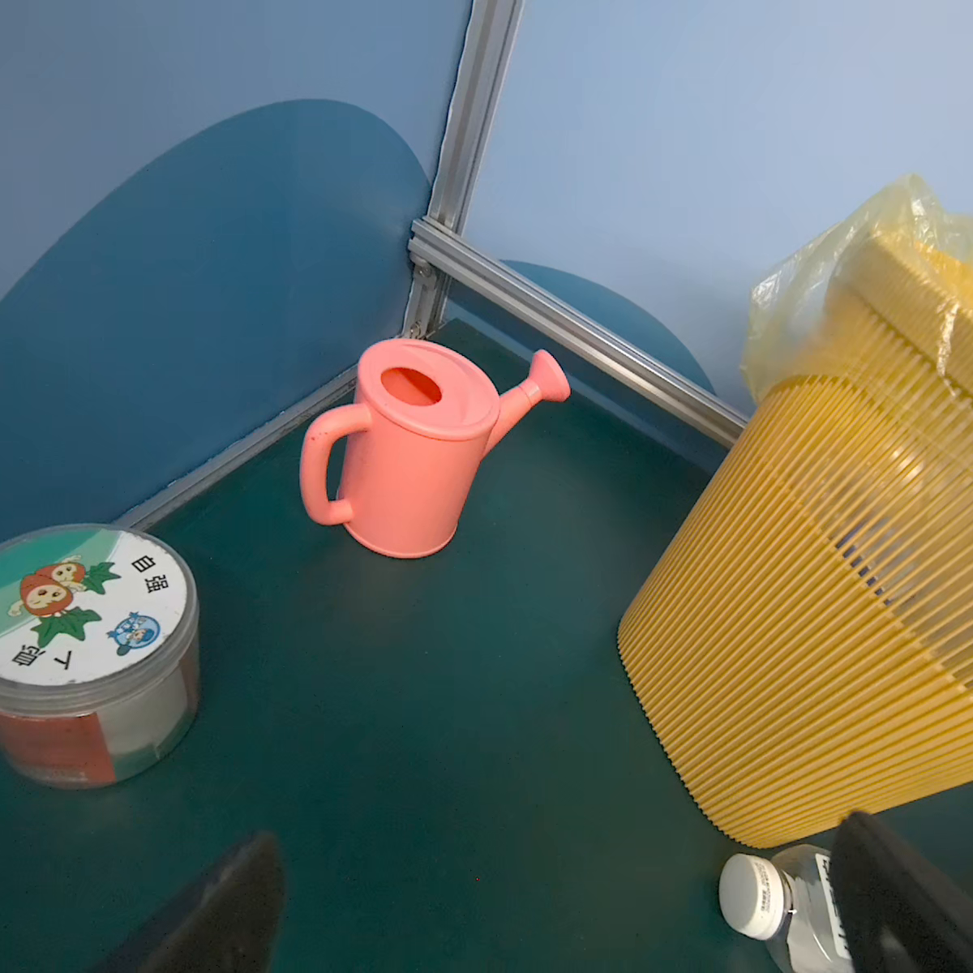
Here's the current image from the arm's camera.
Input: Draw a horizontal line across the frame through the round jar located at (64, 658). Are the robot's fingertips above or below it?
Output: below
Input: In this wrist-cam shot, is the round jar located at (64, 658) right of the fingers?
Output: no
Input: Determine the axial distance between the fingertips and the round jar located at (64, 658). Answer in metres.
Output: 0.108
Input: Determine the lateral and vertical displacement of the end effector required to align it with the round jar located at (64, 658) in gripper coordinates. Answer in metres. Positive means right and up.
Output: [-0.182, -0.045]
